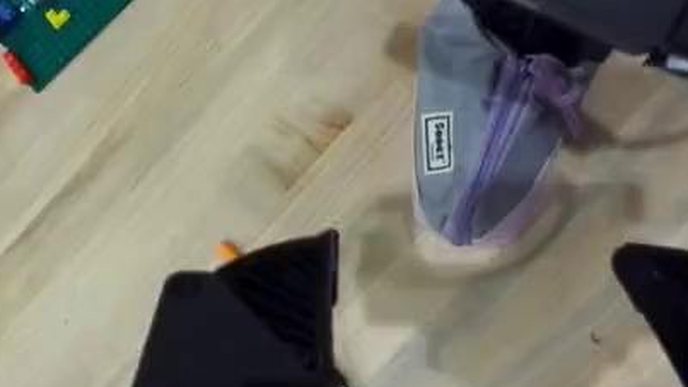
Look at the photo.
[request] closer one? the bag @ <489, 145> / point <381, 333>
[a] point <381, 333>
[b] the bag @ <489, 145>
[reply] b
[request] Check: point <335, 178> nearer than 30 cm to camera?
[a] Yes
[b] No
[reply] b
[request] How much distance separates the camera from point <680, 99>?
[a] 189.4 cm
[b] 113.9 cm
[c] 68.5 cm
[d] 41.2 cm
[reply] d
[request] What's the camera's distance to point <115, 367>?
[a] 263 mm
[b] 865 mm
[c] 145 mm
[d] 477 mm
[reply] d
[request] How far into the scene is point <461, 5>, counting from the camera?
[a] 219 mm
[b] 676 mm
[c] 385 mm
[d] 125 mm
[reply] c
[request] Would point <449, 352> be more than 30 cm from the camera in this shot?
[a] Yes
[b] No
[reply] a
